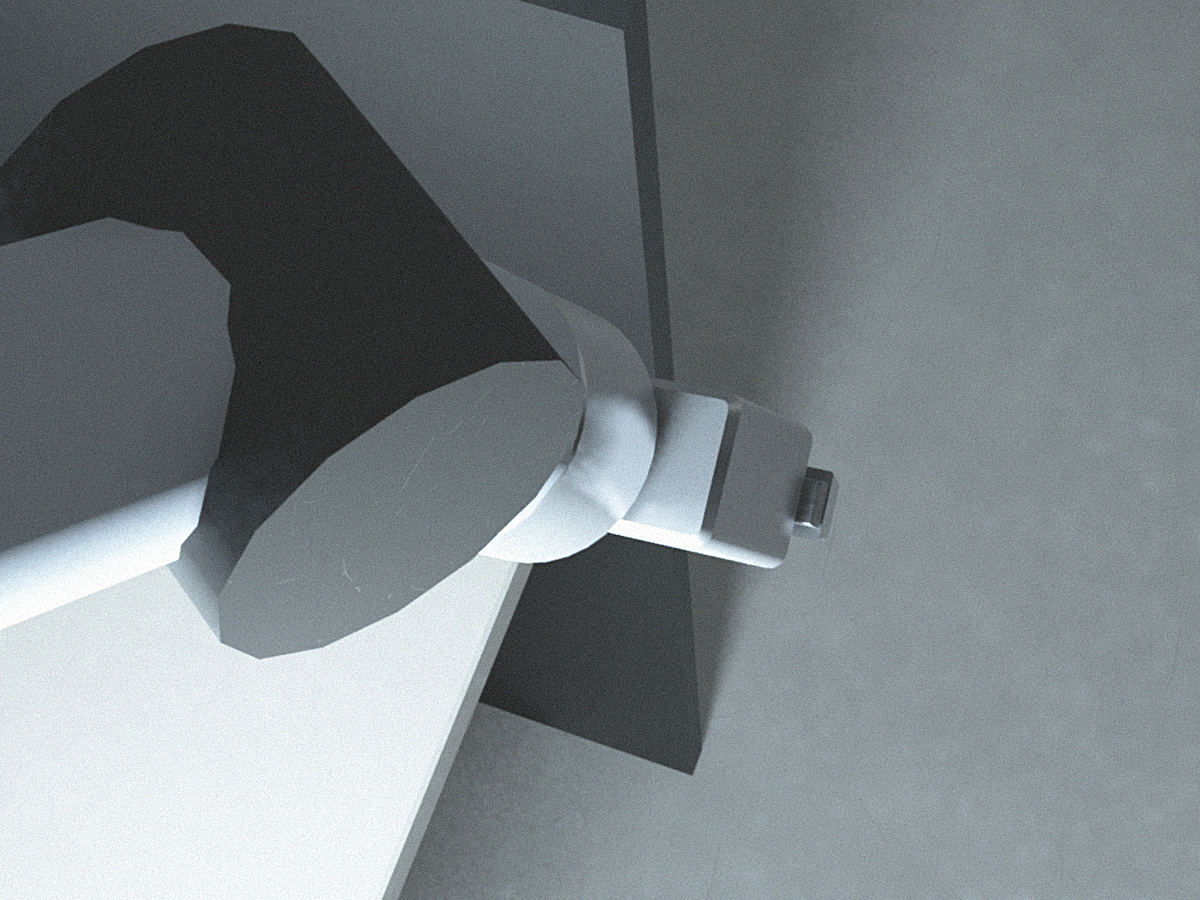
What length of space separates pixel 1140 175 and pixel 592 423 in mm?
1337

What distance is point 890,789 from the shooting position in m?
1.59

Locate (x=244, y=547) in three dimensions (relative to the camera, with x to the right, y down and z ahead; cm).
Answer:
(-6.1, 1.7, 40.1)

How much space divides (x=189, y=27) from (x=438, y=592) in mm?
231

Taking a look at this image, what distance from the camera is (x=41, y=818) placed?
87.0 centimetres

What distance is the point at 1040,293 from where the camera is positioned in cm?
172.7

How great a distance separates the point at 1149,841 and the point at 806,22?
0.69 m

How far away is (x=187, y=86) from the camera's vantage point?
425 millimetres

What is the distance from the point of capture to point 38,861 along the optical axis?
2.835 feet

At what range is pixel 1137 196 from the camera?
1753 mm

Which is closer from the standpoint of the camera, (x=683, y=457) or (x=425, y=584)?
(x=425, y=584)

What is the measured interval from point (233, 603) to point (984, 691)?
124.8 cm

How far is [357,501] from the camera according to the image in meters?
0.41

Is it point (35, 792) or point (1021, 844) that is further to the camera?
point (1021, 844)

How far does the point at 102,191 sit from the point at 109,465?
5.9cm

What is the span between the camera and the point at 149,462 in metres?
0.39

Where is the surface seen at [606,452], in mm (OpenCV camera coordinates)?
(1, 1, 511)

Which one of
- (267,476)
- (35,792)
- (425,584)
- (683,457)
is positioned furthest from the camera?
(35,792)

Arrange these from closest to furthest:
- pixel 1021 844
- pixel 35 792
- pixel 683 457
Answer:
1. pixel 683 457
2. pixel 35 792
3. pixel 1021 844

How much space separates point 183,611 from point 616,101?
0.27m

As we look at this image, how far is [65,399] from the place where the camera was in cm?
38.2

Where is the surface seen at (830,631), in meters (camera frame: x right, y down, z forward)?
(0.161, 0.127, 1.634)
